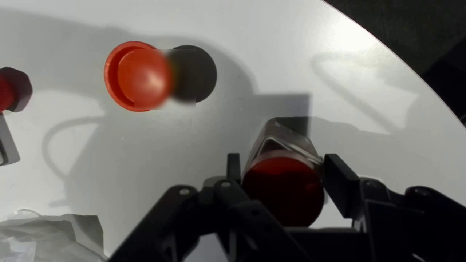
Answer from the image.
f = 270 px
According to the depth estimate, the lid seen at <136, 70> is 19.7 centimetres from the camera.
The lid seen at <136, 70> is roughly 5.1 centimetres across.
